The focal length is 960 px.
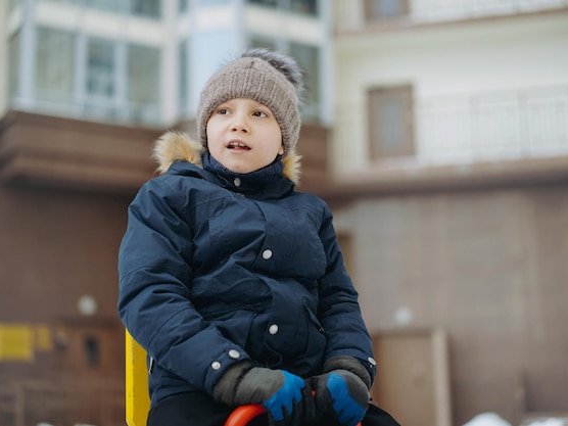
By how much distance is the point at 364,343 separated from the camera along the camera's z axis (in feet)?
9.39

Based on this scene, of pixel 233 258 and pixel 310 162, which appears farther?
pixel 310 162

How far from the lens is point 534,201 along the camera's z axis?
1673 cm

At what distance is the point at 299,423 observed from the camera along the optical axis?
241 centimetres

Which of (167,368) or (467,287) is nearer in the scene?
(167,368)

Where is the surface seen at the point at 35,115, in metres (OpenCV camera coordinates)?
(-4.02, -1.57, 15.54)

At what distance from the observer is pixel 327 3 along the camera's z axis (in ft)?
60.5

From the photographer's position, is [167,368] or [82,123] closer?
[167,368]

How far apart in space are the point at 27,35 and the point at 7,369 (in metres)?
5.51

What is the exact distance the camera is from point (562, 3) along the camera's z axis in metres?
18.1

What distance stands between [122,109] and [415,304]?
6.10m

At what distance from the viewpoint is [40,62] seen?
1611 centimetres

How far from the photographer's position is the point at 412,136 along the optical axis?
18.4 m

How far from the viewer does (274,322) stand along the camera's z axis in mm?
2647

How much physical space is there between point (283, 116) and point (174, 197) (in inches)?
19.5

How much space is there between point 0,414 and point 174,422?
13.5 meters

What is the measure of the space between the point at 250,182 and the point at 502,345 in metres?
14.0

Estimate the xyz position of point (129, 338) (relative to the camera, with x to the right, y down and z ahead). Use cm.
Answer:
(-47, 39, 295)

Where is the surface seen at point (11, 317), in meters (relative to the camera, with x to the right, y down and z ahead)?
(-4.43, 1.69, 15.65)

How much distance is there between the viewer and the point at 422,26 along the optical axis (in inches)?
707

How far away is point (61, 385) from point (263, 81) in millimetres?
13527
